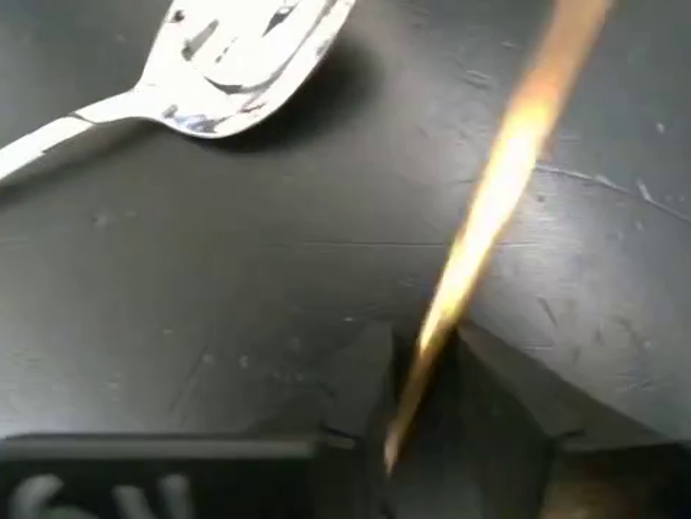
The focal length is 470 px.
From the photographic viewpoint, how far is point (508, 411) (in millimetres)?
73

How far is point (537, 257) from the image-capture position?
10.6cm

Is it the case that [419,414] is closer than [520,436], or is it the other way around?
[520,436]

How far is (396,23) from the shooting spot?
115 millimetres

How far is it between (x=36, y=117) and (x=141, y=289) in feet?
0.176

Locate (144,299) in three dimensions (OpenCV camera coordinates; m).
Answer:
(-0.050, 0.010, 0.120)

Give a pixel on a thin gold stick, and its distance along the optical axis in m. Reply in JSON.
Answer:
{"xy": [497, 203], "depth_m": 0.108}

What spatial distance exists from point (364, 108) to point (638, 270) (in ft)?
0.247

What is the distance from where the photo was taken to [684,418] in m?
0.099

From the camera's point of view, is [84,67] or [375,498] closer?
[375,498]

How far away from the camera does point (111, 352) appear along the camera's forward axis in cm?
12.1

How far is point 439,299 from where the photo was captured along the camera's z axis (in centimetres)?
10.8

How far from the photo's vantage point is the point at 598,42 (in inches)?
4.25

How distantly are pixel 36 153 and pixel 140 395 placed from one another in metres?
0.065

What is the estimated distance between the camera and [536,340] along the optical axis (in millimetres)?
104

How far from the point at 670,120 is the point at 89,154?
143 millimetres

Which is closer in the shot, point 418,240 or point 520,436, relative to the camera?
point 520,436

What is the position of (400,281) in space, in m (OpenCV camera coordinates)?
(0.013, 0.005, 0.111)
